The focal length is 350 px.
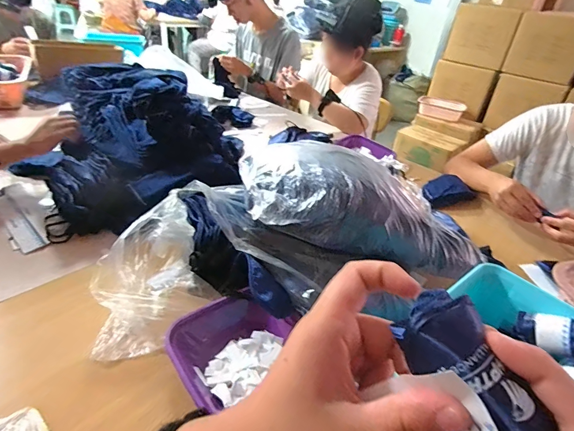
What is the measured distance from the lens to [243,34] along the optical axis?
1.795m

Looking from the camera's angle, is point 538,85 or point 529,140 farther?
point 538,85

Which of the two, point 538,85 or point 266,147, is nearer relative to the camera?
point 266,147

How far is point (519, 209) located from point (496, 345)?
2.737ft

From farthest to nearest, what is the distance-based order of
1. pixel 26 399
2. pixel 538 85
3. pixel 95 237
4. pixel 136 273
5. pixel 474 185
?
pixel 538 85, pixel 474 185, pixel 95 237, pixel 136 273, pixel 26 399

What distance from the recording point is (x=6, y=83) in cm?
126.2

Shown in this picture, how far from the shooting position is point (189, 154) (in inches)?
33.11

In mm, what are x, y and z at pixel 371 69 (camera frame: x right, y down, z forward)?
(330, -567, 1367)

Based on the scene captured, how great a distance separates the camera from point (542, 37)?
2197 mm

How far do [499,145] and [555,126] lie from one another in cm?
14.6

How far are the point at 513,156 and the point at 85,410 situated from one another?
122.1cm

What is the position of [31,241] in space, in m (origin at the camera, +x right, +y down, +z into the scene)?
(-0.493, 0.050, 0.696)

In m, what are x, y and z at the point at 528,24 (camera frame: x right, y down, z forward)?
(1.559, -1.234, 2.233)

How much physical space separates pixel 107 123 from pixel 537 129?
1189 mm

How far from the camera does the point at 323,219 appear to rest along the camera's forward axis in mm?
567

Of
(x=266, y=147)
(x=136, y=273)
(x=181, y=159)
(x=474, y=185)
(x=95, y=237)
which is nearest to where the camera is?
(x=136, y=273)

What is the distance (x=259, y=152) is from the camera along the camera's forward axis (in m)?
1.193

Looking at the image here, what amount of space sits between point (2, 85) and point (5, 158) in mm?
656

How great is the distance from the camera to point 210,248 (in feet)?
2.000

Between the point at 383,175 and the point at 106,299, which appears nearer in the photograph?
the point at 106,299

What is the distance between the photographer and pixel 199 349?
0.538 meters

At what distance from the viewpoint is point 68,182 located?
74.7 cm

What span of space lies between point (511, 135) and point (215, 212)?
0.972m
